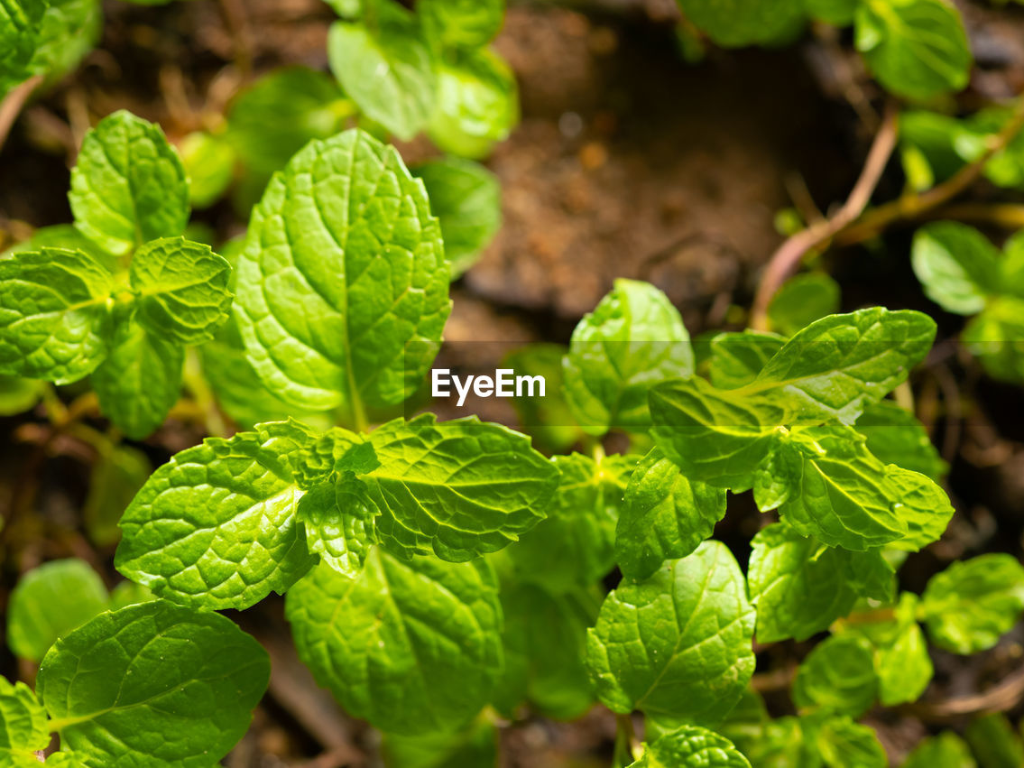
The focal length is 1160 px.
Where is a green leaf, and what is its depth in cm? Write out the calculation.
Location: (343, 278)
Edges: (336, 405), (353, 130)
Apparent span = √((353 - 336)² + (405 - 130)²) = 276 px
Real span ≈ 3.9 cm
Depth = focal length · real span / apparent span = 1160 · 3.9 / 276 = 16.4 cm
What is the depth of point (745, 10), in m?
0.195
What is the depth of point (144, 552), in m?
0.146
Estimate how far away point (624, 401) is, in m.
0.173
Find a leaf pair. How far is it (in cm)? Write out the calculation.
Location: (328, 505)
Edges: (124, 537), (557, 471)
Apparent span = √((557 - 124)² + (537 - 471)²) = 438 px
Real span ≈ 5.7 cm
Depth = focal length · real span / apparent span = 1160 · 5.7 / 438 = 15.1 cm
